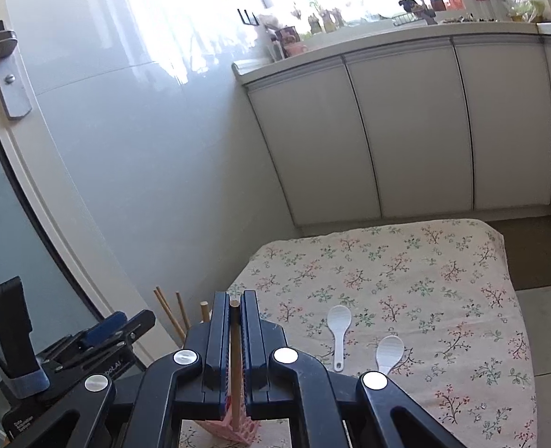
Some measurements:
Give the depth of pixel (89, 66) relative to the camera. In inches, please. Roughly 18.4 inches from the viewpoint.
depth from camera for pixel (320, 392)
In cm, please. I'd estimate 6.7 centimeters.
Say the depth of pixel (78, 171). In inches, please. Maybe 18.1 inches.
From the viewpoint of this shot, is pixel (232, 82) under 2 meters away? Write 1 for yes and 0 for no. 1
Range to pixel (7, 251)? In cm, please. Roughly 25.7 centimeters.
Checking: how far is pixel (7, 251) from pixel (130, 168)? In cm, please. They're about 36.3 centimeters apart.
